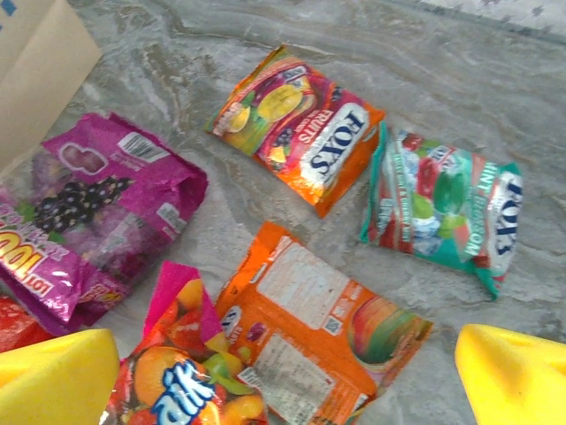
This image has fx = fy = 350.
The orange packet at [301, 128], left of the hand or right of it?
right
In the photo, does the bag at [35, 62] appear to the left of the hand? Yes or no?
yes
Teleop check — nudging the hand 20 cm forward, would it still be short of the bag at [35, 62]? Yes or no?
yes
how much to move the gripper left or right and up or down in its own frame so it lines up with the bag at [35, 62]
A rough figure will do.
24 cm to the left, 6 cm up
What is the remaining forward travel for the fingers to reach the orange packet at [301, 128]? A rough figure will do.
27 cm
